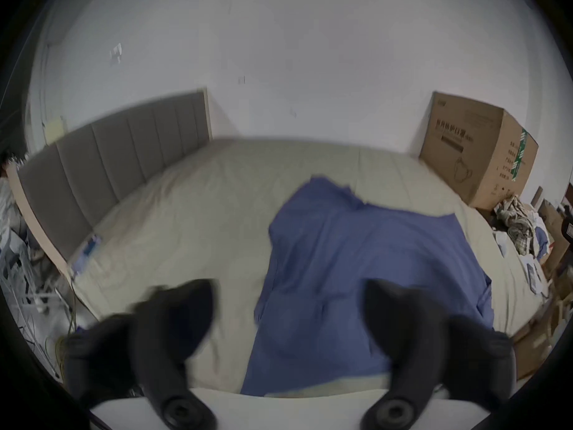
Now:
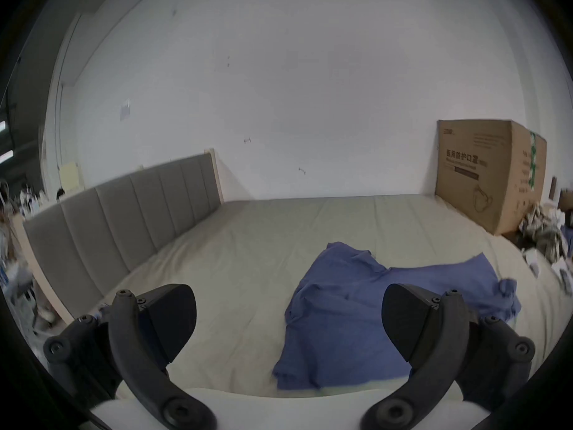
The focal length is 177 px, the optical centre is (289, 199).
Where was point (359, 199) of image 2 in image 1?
[345, 146]
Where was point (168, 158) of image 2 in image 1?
[159, 96]
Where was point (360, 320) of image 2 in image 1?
[337, 240]
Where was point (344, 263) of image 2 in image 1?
[325, 193]
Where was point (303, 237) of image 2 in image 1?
[289, 169]
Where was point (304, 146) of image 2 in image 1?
[298, 89]
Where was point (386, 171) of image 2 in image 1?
[374, 126]
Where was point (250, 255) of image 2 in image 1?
[237, 181]
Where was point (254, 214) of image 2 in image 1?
[243, 149]
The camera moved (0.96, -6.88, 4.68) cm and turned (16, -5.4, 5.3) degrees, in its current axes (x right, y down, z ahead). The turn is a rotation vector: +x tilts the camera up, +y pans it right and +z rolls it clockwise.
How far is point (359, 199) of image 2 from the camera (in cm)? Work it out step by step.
Match in image 1: (345, 146)
Lens distortion: small
Corrected for the turn = (345, 146) rotated by (-16, 5.4, -5.3) degrees = (358, 190)
Disparity in y = 190 - 199 = -9 px, too small to triangulate
Depth: about 98.7 cm
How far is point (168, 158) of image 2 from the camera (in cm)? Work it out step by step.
Match in image 1: (159, 96)
Lens distortion: too large to triangulate
Depth: about 122.1 cm
